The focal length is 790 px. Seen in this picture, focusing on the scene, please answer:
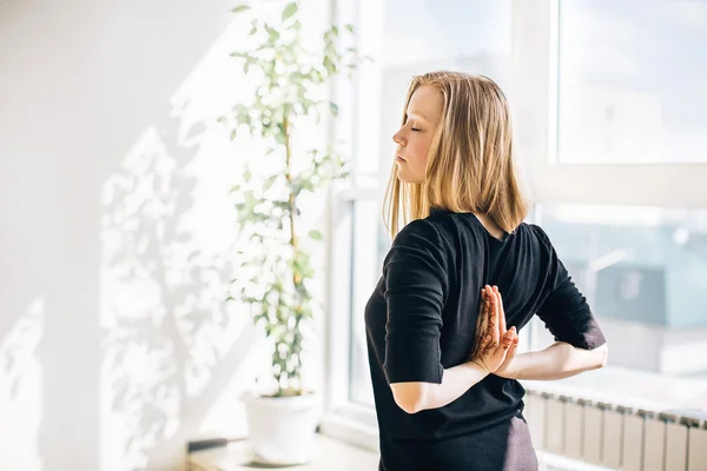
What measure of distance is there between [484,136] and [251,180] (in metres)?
1.61

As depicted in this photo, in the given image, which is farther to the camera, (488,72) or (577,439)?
(488,72)

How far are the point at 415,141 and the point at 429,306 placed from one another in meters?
0.35

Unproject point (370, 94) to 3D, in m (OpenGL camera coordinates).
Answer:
(0.07, 0.56, -3.12)

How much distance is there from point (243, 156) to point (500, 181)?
158 centimetres

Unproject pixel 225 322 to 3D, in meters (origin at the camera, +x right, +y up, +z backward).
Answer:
(-0.46, -0.31, -2.86)

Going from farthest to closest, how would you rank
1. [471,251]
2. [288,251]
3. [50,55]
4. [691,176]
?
[288,251], [50,55], [691,176], [471,251]

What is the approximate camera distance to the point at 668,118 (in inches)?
81.6

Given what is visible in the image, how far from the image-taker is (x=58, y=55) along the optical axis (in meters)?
2.44

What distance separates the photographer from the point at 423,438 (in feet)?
4.52

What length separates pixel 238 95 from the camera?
9.36 feet

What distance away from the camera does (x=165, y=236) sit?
8.83 feet

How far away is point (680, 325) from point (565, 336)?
0.61m

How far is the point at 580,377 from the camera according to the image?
2314 millimetres

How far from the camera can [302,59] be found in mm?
3043

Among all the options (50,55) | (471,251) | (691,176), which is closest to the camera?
(471,251)

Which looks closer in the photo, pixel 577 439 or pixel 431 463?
pixel 431 463

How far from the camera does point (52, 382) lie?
2465mm

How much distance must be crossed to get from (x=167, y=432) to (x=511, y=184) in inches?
68.9

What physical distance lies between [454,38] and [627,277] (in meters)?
1.03

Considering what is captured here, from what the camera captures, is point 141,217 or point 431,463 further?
point 141,217

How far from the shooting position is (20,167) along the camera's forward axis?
2379mm

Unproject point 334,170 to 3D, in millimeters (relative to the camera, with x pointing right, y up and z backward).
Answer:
(-70, 237, -2857)
